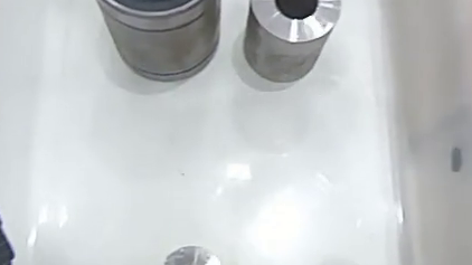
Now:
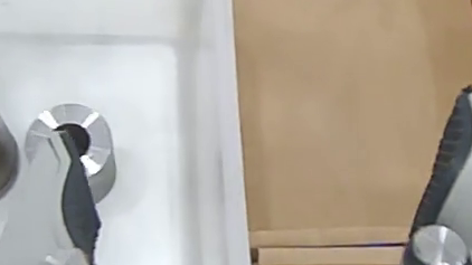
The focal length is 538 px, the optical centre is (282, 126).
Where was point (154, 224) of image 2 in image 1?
[360, 104]
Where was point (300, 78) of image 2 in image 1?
out of view
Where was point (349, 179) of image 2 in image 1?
out of view
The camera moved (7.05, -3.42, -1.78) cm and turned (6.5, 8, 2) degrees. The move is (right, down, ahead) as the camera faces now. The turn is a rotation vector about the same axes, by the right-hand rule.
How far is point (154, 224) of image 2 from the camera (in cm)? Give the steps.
Same point in image 1: (360, 104)
Lens distortion: small
Without the rotation = (360, 104) rotated by (-6.5, -8, -2) degrees = (285, 164)
Parallax in x = 285 - 154 = 131 px
Pixels from centre = 285 - 282 = 3 px
Depth = (focal length * move right - pixels from centre * move ahead) / parallax = (538 * 7.05 - 3 * (-1.78)) / 131 = (3792.9 - (-5.34)) / 131 = 3798.24 / 131 = 29.0 cm
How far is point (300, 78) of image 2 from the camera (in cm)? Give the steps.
Same point in image 1: out of view, so can't triangulate
Estimated depth ~ 34.0 cm
